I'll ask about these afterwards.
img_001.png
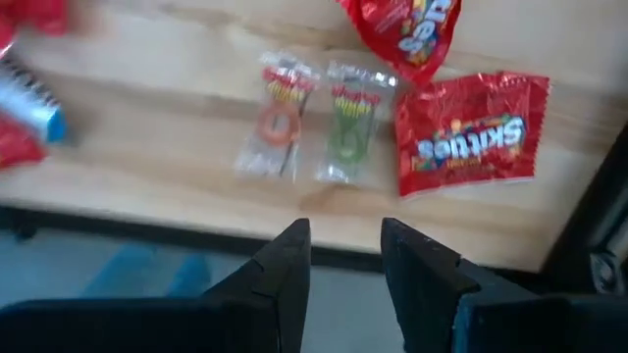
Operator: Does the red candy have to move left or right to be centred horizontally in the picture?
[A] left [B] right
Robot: A
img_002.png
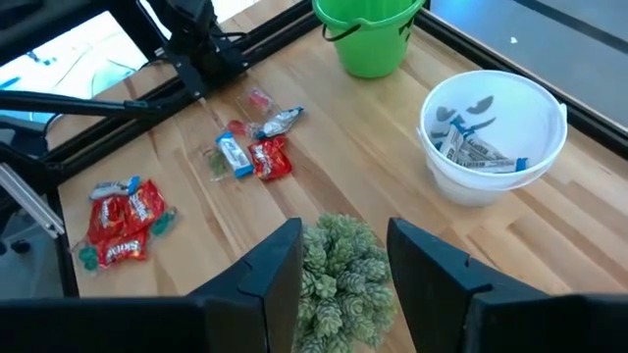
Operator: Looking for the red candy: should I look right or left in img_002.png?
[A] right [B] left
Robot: B
